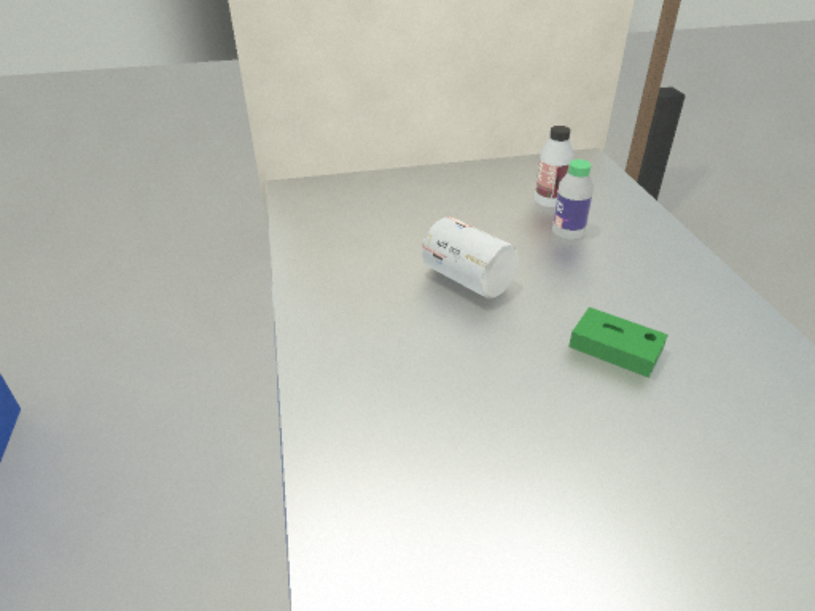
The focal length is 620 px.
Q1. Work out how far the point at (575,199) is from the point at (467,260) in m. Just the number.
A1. 0.214

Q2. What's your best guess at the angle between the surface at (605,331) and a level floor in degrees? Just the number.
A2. 5

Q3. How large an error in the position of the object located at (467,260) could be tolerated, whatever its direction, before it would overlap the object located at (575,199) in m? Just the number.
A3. 0.141

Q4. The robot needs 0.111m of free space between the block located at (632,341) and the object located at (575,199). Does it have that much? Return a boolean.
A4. True

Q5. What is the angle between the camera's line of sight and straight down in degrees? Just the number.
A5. 52

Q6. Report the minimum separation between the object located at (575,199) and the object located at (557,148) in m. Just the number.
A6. 0.049

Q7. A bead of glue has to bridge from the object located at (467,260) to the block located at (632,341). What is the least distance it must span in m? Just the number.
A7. 0.108

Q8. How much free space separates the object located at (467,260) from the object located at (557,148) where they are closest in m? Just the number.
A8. 0.203

